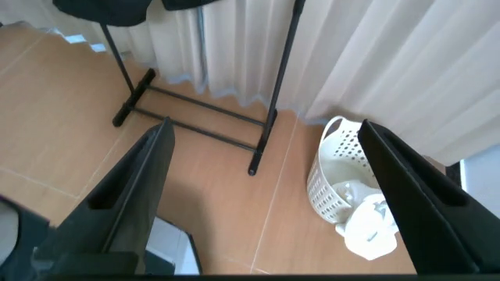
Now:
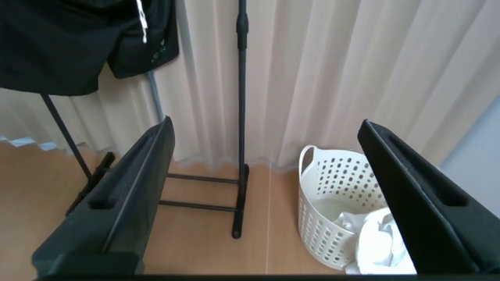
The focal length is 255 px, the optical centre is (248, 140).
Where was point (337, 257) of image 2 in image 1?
[331, 216]
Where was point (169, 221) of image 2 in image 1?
[197, 146]
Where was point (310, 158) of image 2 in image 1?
[336, 126]
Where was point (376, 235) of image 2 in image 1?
[369, 214]
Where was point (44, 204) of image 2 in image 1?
[95, 107]
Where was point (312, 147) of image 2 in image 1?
[340, 119]
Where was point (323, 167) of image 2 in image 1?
[347, 135]
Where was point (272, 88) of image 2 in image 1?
[320, 44]
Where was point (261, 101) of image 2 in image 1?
[305, 54]
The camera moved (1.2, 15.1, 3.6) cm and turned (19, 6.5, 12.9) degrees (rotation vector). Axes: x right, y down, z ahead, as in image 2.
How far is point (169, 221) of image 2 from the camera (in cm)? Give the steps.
Match in image 1: (197, 146)
Lens distortion: small
With the camera's turn undone = (197, 146) rotated by (-19, -6.5, -12.9) degrees = (174, 252)
Parallax in y = 252 - 221 = 31 px
Pixels from centre = 252 - 140 = 112 px
Depth = (focal length × move down - pixels from centre × move ahead) / parallax = (255 × 15.1 - 112 × 3.6) / 31 = (3850.5 - 403.2) / 31 = 3447.3 / 31 = 111.2 cm
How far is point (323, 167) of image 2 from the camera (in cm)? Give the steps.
Match in image 1: (347, 135)
Lens distortion: small
With the camera's turn undone = (347, 135) rotated by (-19, -6.5, -12.9) degrees = (324, 201)
Parallax in y = 201 - 167 = 34 px
Pixels from centre = 201 - 140 = 61 px
Depth = (focal length × move down - pixels from centre × move ahead) / parallax = (255 × 15.1 - 61 × 3.6) / 34 = (3850.5 - 219.6) / 34 = 3630.9 / 34 = 106.8 cm
